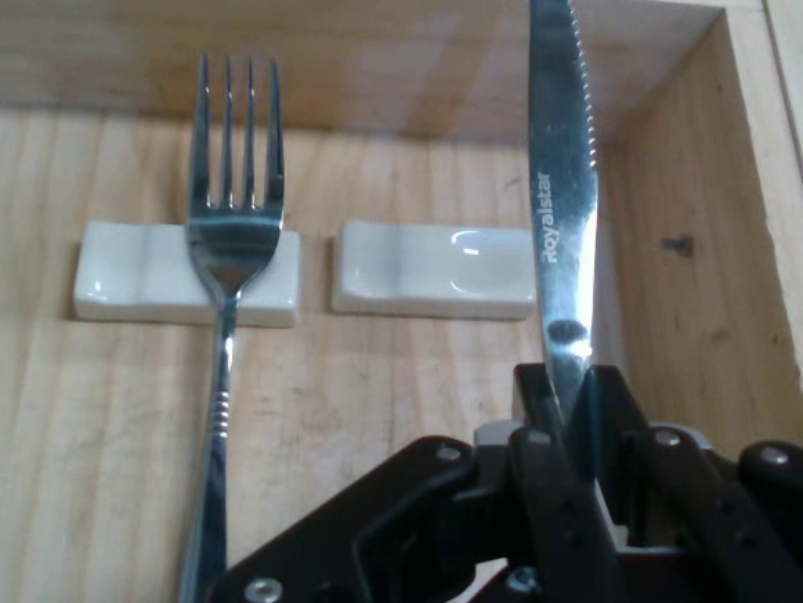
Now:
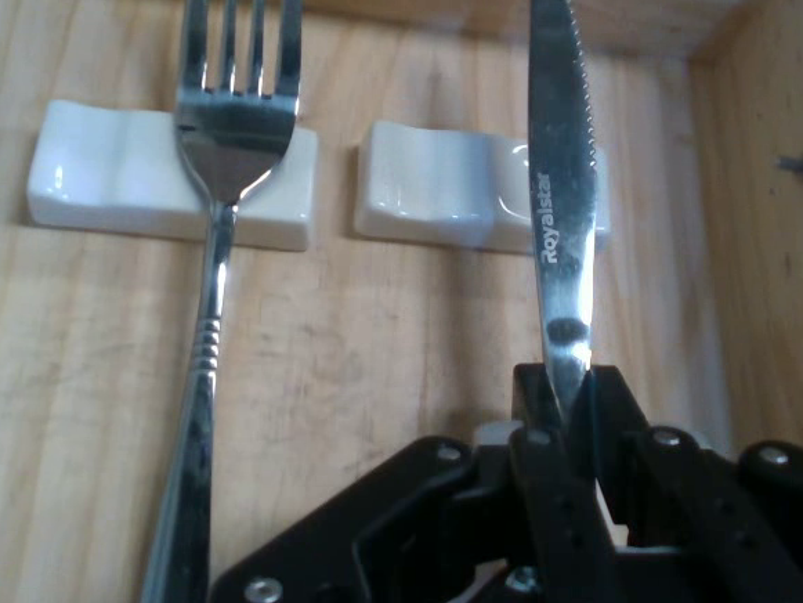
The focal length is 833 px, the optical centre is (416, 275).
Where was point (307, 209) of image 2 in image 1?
[293, 295]
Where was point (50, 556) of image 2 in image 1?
[105, 581]
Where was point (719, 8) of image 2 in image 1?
[622, 111]
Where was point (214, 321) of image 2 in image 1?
[224, 393]
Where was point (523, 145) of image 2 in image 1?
[468, 230]
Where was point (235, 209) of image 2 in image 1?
[237, 298]
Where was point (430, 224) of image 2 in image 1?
[392, 301]
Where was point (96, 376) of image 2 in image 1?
[132, 438]
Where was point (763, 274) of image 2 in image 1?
[661, 329]
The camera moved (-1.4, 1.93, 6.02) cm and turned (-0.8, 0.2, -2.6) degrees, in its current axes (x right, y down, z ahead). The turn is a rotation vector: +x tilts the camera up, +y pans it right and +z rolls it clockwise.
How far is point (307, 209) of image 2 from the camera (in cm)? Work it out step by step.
Match in image 1: (293, 295)
Lens distortion: small
Corrected for the turn = (293, 295) rotated by (0.8, -0.2, 2.6) degrees = (290, 278)
Disparity in y = 278 − 209 = 69 px
Pixels from centre = 278 − 275 = 3 px
Depth = (focal length × move down − pixels from centre × move ahead) / disparity = (833 × 1.93 − 3 × 6.02) / 69 = (1607.69 − 18.06) / 69 = 1589.63 / 69 = 23.0 cm
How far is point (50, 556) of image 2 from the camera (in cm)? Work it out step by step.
Match in image 1: (105, 581)
Lens distortion: small
Corrected for the turn = (105, 581) rotated by (0.8, -0.2, 2.6) degrees = (90, 554)
Disparity in x = 90 − 50 = 40 px
Pixels from centre = 90 − 416 = -326 px
Depth = (focal length × move right − pixels from centre × move ahead) / disparity = (833 × (-1.4) − (-326) × 6.02) / 40 = (-1166.2 − (-1962.52)) / 40 = 796.32 / 40 = 19.9 cm
